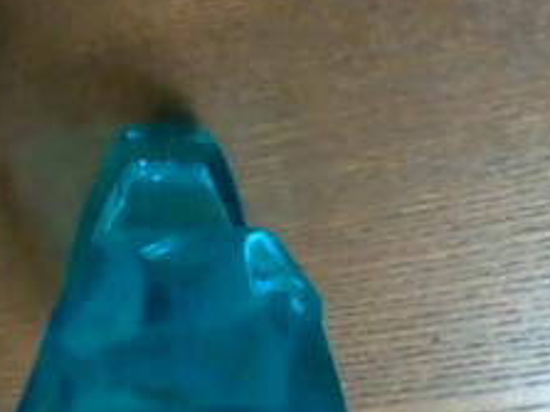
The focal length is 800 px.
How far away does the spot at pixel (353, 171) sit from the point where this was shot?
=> Looks like 19.8 centimetres.
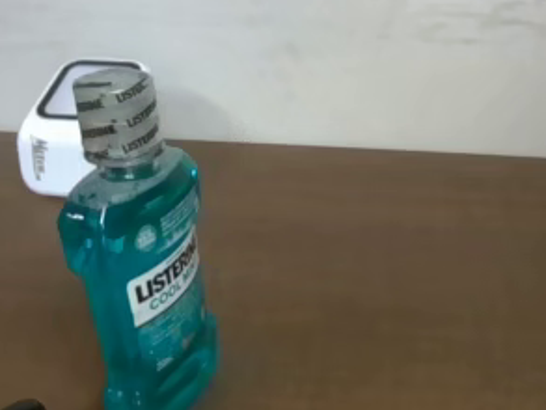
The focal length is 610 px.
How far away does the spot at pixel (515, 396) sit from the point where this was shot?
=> Looks like 31.8 centimetres.
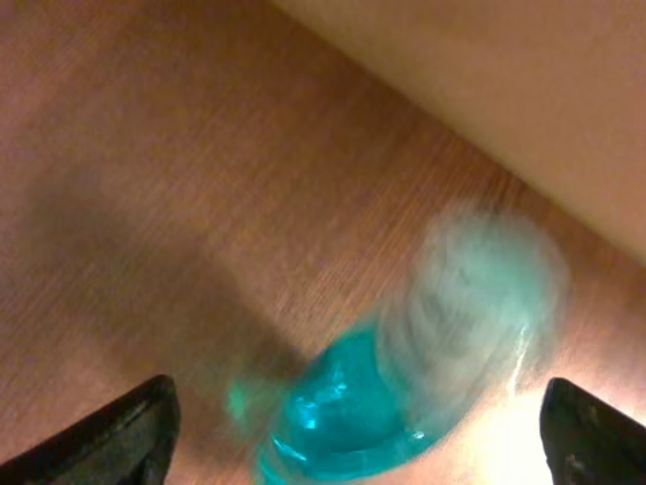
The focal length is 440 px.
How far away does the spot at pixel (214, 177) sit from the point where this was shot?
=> Looks like 27.3 centimetres.
